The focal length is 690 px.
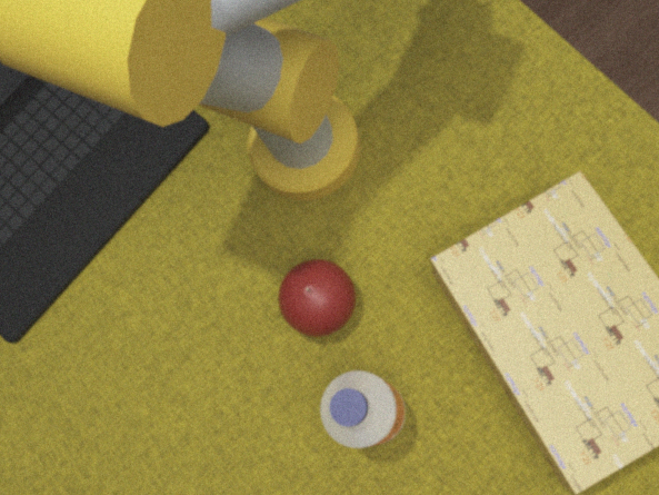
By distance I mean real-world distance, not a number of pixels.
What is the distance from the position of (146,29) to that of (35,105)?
568mm

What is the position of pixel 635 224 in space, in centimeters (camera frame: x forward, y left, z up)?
(70.8, -32.1, 2.5)

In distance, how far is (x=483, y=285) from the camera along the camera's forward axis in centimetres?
64.3

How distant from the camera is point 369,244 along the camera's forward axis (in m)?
0.758

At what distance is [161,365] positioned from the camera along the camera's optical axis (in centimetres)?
76.8

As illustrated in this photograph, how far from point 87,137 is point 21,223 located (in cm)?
12.6

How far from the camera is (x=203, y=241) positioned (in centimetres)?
79.6

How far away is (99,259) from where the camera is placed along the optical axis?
81.5 centimetres

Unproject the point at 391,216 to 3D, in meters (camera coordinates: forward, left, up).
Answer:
(0.761, -0.069, 0.035)

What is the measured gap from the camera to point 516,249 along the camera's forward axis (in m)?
0.645

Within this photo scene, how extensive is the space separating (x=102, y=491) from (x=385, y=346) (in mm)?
337

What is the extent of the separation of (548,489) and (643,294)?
0.696ft

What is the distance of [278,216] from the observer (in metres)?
0.786

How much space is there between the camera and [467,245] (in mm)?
655
